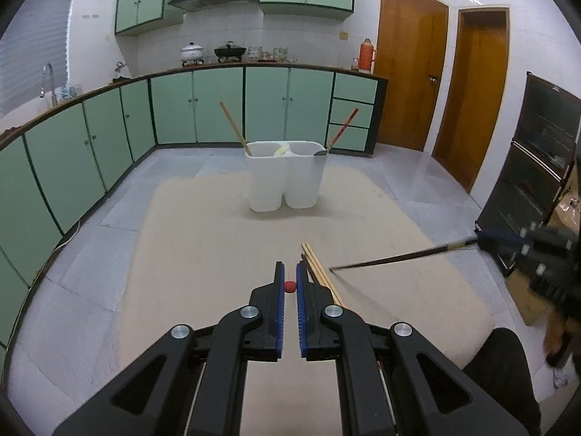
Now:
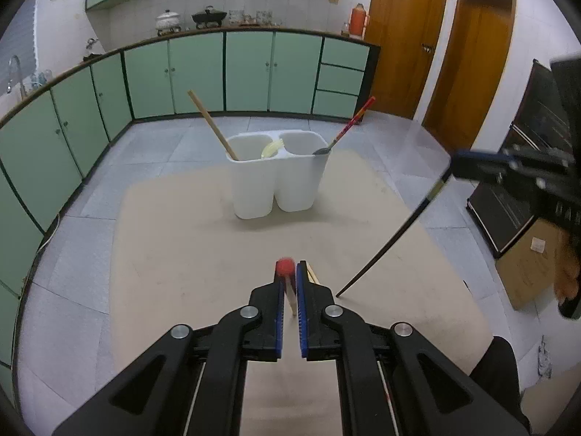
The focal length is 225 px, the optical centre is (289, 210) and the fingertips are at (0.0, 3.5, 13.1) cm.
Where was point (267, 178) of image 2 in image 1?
[276, 175]
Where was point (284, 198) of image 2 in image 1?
[290, 195]
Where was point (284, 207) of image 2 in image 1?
[291, 204]
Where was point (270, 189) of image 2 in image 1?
[279, 186]
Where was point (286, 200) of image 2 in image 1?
[293, 197]
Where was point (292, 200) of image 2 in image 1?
[298, 197]
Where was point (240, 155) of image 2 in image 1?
[256, 157]
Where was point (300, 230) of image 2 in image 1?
[304, 222]
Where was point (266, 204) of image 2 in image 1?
[276, 199]
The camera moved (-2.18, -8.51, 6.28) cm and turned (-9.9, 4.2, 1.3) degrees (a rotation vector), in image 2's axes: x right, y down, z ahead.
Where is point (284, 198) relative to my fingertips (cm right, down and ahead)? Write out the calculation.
Same point in image 1: (290, 195)
Lens distortion: small
With the camera's turn undone = (290, 195) rotated by (9.9, -4.2, -1.3) degrees = (272, 155)
Disparity in y = 155 − 198 = -43 px
Pixels from centre = 155 − 210 = -55 px
Depth = (focal length × move down − pixels from centre × move ahead) ÷ disparity = (225 × (-8.51) − (-55) × 6.28) ÷ (-43) = (-1914.75 − (-345.4)) ÷ (-43) = -1569.35 ÷ (-43) = 36.5 cm
Right of the camera = (x − centre x) × depth ÷ focal length = (284 − 289) × 36.5 ÷ 225 = -0.8 cm
Down from the camera = (y − centre y) × depth ÷ focal length = (198 − 210) × 36.5 ÷ 225 = -1.9 cm
Offset = (right, down, depth) − fingertips = (-0.8, -1.9, 36.5) − (0.0, 3.5, 13.1) = (-0.8, -5.4, 23.4) cm
Is that point where the fingertips would close? no
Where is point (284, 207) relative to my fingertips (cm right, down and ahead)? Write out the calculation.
Same point in image 1: (291, 204)
Lens distortion: small
With the camera's turn undone = (291, 204) rotated by (9.9, -4.2, -1.3) degrees = (274, 165)
Disparity in y = 165 − 207 = -42 px
Pixels from centre = 165 − 210 = -45 px
Depth = (focal length × move down − pixels from centre × move ahead) ÷ disparity = (225 × (-8.51) − (-45) × 6.28) ÷ (-42) = (-1914.75 − (-282.6)) ÷ (-42) = -1632.15 ÷ (-42) = 38.9 cm
Right of the camera = (x − centre x) × depth ÷ focal length = (284 − 289) × 38.9 ÷ 225 = -0.9 cm
Down from the camera = (y − centre y) × depth ÷ focal length = (207 − 210) × 38.9 ÷ 225 = -0.5 cm
Offset = (right, down, depth) − fingertips = (-0.9, -0.5, 38.9) − (0.0, 3.5, 13.1) = (-0.9, -4.0, 25.8) cm
Is that point where the fingertips would close? no
